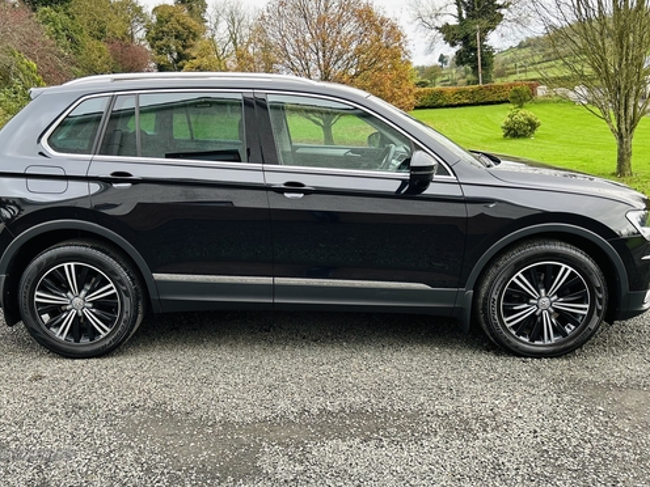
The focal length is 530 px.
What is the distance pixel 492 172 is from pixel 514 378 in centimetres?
134

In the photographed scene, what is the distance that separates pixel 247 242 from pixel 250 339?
0.83m

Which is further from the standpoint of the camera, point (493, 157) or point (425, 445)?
point (493, 157)

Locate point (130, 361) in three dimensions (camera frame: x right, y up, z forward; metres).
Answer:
(-1.32, -0.80, 3.58)

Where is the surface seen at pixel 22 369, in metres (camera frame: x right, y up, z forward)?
(-1.99, -0.83, 3.46)

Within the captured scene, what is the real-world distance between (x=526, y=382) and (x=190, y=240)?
7.55ft

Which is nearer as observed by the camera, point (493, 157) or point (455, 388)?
point (455, 388)

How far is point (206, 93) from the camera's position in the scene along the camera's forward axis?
3540 millimetres

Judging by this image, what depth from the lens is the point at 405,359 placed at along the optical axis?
142 inches

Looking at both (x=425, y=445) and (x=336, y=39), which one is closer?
(x=425, y=445)

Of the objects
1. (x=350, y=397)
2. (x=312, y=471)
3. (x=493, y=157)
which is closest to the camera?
(x=312, y=471)

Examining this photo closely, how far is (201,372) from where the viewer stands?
3435mm

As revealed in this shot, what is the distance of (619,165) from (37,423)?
45.7 ft

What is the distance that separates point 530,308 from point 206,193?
2274mm

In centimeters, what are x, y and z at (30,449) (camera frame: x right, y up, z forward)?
(-149, -104, 266)

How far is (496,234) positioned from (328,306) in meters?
1.20

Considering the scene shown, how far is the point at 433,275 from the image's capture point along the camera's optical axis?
3.56 m

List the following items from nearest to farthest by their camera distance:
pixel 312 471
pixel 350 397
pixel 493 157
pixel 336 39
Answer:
pixel 312 471 → pixel 350 397 → pixel 493 157 → pixel 336 39

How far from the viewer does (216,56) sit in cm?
3894

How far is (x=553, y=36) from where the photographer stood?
12152mm

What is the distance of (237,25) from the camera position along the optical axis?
42.5 metres

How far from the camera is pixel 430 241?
138 inches

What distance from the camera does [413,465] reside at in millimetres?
2569
